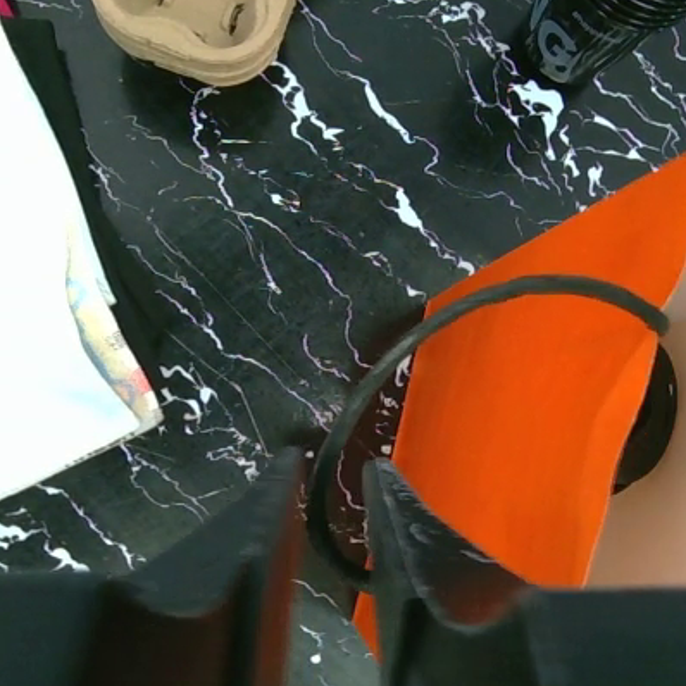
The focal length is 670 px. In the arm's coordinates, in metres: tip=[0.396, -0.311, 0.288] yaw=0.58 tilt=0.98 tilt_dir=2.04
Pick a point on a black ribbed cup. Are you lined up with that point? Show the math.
Black ribbed cup: at (595, 11)
Going straight down, the gripper lands at: (268, 459)
Gap right in the image ≈ 0.169 m
Gap up in the image ≈ 0.251 m
Image right, in the arm's axes = (cos(yaw), sin(yaw)) = (cos(0.58), sin(0.58)) = (0.836, 0.548)
Image up, in the arm's axes = (-sin(yaw), cos(yaw)) = (-0.548, 0.836)
Move = gap right × image right + gap up × image up = 0.169 × (0.836, 0.548) + 0.251 × (-0.548, 0.836) = (0.004, 0.302) m
Target = tip + move = (0.396, -0.311) + (0.004, 0.302) = (0.400, -0.009) m
Distance to move = √(0.004² + 0.302²) = 0.302 m
Lined up (within 0.02 m)? 0.302 ≥ 0.02, so no
